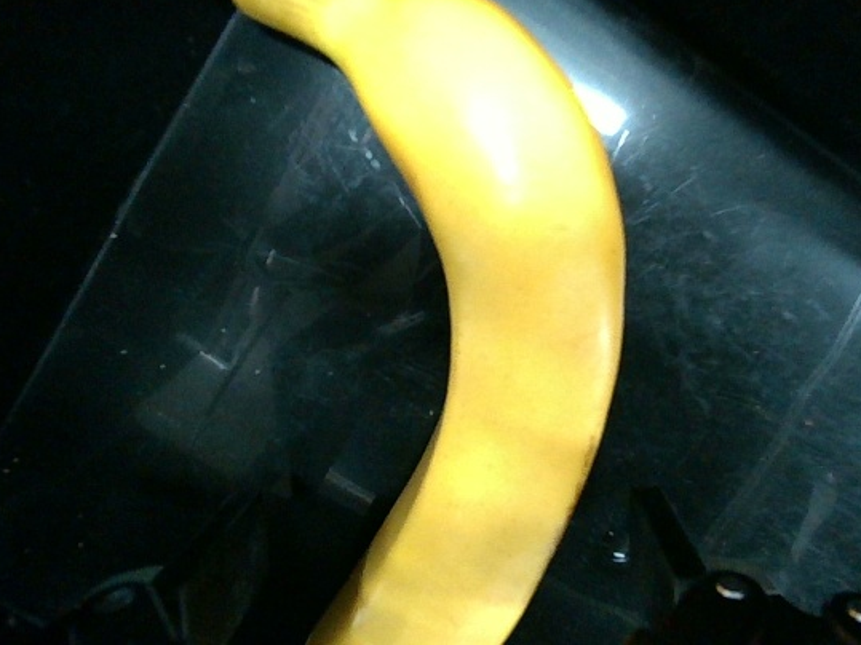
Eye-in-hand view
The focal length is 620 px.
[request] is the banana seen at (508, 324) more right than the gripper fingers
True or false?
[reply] True
